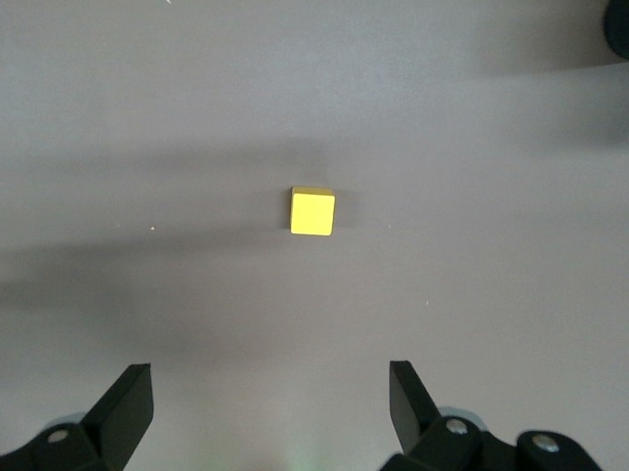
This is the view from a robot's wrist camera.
the yellow block distance from lens: 484 millimeters.
the yellow block in-plane fingertip correction: 31 millimeters right; 43 millimeters up.
